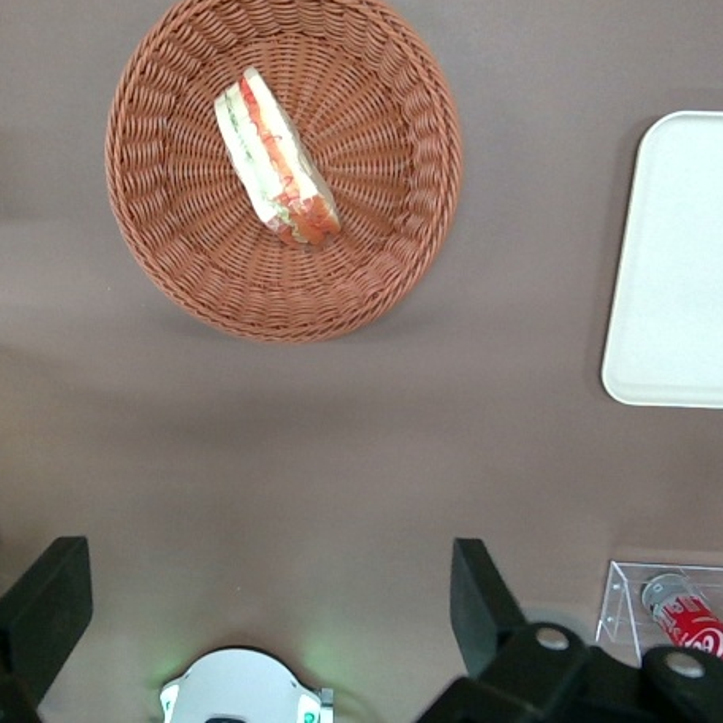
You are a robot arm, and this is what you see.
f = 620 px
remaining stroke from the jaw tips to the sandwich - 12 inches
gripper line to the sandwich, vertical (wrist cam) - up 5 inches
